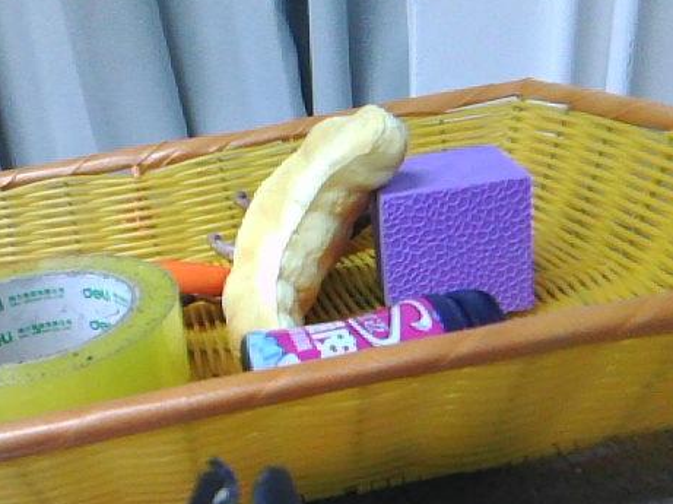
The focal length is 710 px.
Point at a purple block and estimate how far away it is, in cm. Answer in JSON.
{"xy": [453, 222], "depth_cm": 29.5}
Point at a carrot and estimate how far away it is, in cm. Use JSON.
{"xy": [199, 278], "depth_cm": 34.3}
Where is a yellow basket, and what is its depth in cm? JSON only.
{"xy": [591, 368], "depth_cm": 18.5}
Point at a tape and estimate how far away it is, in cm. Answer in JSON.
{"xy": [18, 341], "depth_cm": 29.8}
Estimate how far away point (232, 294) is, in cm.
31.7
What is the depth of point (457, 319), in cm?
21.6
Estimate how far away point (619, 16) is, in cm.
56.4
